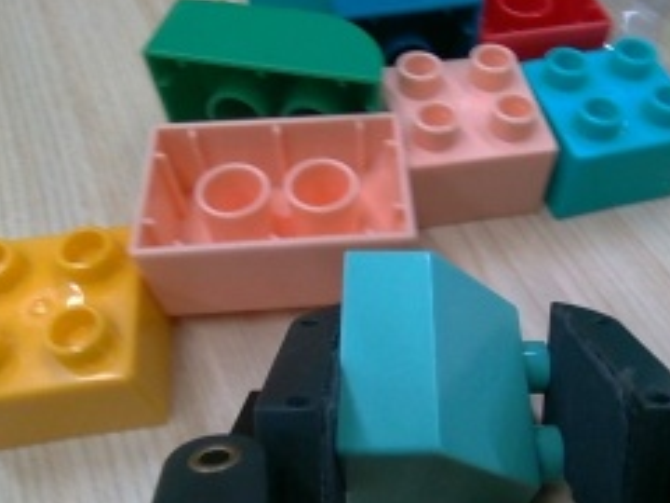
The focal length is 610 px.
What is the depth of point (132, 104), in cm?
15.5
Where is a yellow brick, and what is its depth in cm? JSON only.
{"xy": [46, 336], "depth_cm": 9.4}
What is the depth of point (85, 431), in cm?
10.7
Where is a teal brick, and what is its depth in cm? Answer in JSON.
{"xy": [431, 381], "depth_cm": 7.4}
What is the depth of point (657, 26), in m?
0.175
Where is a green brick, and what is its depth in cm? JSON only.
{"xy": [263, 62], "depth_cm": 11.6}
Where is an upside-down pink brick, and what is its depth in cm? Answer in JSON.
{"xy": [272, 210], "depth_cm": 11.2}
